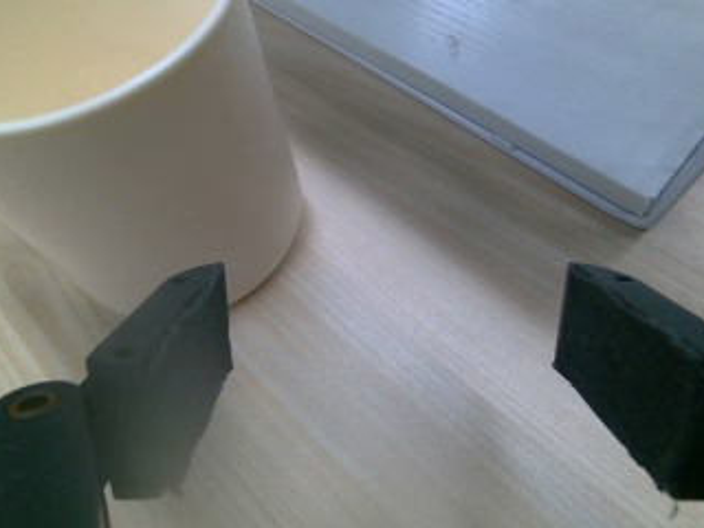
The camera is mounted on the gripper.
the mug at (93, 133) distance from lens ... 0.086 m
shallower of the spot at pixel (482, 361) and the spot at pixel (168, 64) ... The spot at pixel (168, 64)
spatial distance the spot at pixel (353, 185) to the spot at pixel (410, 49) ... 0.065 m
